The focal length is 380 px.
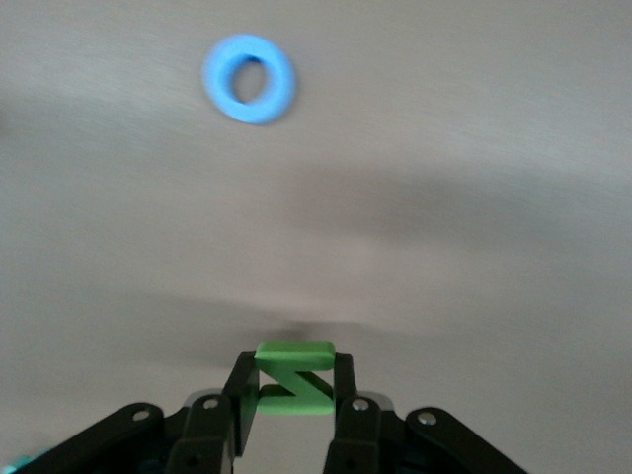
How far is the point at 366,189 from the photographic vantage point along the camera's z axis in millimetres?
166

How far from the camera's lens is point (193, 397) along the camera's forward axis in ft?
0.42

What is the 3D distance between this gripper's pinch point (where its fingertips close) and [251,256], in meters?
0.06

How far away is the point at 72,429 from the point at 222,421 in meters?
0.13

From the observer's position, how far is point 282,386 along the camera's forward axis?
0.15m

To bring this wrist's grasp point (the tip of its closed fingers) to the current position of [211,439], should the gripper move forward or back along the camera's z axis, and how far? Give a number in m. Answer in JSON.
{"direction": "back", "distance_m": 0.067}

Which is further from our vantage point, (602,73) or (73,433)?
(73,433)

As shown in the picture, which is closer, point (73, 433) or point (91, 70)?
point (91, 70)

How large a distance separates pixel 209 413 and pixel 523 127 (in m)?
0.16

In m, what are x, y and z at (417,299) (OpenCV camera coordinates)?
(0.046, 0.027, 0.179)

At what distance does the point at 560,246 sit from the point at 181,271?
173 mm

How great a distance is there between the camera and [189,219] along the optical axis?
16.8 cm

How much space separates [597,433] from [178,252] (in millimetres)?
231

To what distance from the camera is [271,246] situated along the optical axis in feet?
0.56

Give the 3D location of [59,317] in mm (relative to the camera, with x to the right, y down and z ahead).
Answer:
(-122, 36, 178)

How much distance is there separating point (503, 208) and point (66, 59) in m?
0.19

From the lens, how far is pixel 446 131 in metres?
0.16

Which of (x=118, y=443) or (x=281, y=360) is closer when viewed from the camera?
(x=118, y=443)

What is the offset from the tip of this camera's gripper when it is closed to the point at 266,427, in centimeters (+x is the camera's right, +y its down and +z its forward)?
(-1.7, 3.2, 2.9)

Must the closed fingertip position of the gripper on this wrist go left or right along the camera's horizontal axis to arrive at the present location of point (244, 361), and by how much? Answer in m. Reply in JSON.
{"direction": "left", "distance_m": 0.020}

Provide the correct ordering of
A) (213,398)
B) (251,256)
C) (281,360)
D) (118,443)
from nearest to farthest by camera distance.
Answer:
(118,443) → (213,398) → (281,360) → (251,256)

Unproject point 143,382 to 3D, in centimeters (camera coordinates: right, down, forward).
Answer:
(-8.6, 7.0, 18.7)

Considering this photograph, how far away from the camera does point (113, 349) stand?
18.2cm

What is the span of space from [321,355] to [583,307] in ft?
0.42

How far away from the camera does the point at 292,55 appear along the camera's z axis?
15.3 centimetres

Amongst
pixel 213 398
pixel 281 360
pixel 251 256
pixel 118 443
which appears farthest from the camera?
pixel 251 256

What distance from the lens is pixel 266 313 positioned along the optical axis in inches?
7.05
